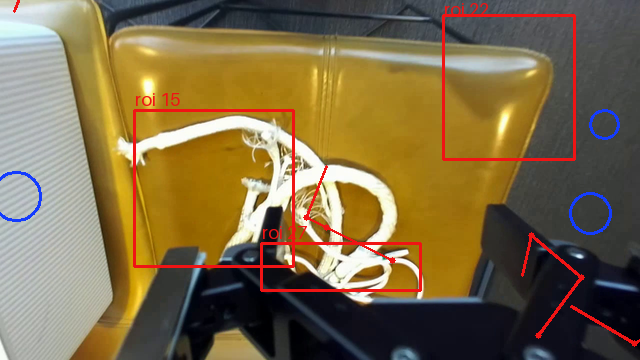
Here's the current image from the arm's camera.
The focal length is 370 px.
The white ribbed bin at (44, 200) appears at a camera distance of 35.9 cm.
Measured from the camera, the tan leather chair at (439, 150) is 41.7 cm away.
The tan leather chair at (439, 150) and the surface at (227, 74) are 24.9 cm apart.
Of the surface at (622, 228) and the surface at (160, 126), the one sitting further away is the surface at (622, 228).
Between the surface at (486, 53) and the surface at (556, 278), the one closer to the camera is the surface at (556, 278).
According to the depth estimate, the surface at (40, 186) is 35.3 cm from the camera.
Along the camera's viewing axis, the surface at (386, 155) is 42.6 cm out.
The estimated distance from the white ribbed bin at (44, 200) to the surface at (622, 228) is 167.3 cm.
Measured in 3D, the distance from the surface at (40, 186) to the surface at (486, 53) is 46.4 cm.
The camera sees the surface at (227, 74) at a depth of 39.3 cm.
